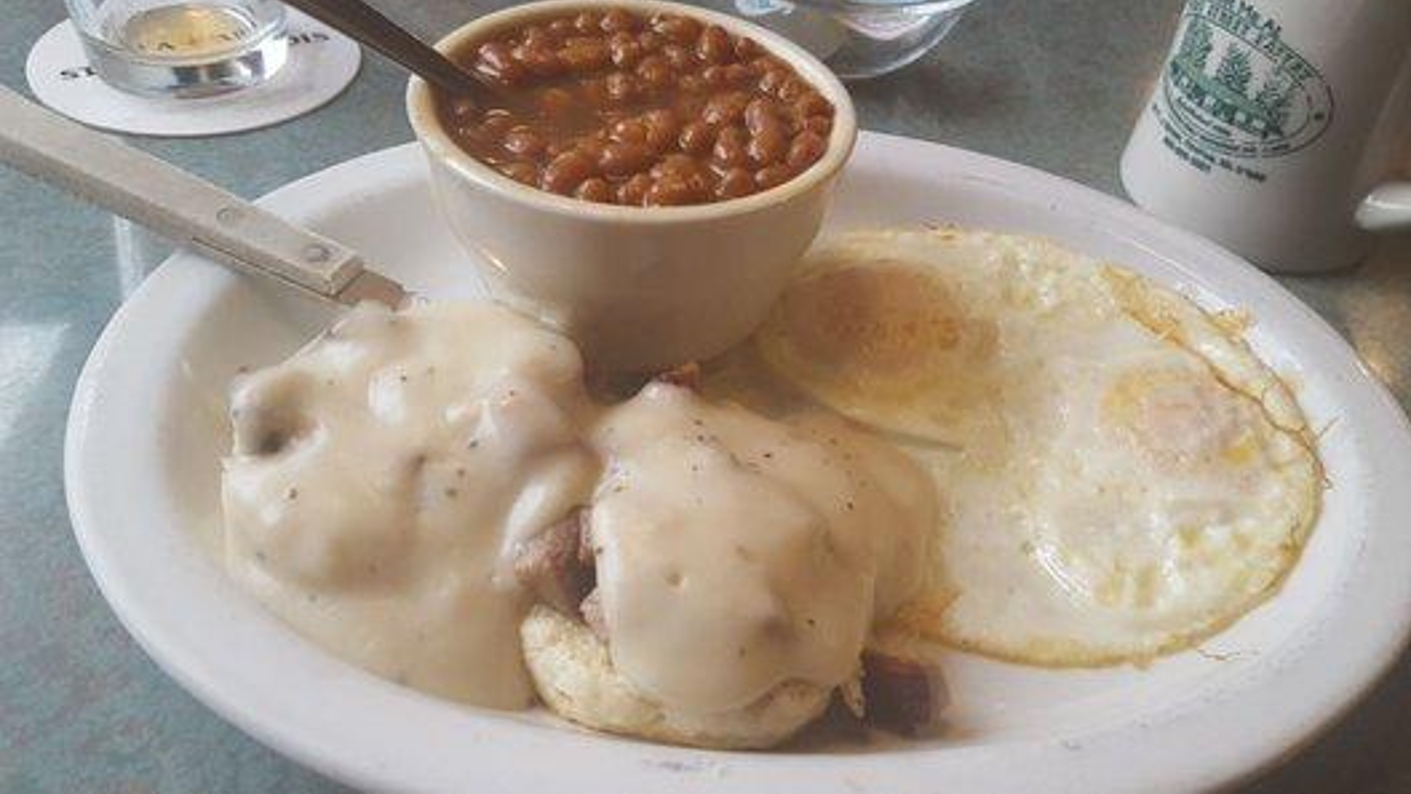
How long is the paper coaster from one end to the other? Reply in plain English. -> Lengthwise, the paper coaster comes in at around 9.5 centimetres.
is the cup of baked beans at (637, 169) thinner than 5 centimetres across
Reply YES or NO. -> NO
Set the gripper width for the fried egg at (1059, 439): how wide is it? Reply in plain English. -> The width across the fried egg at (1059, 439) works out to 10.4 centimetres.
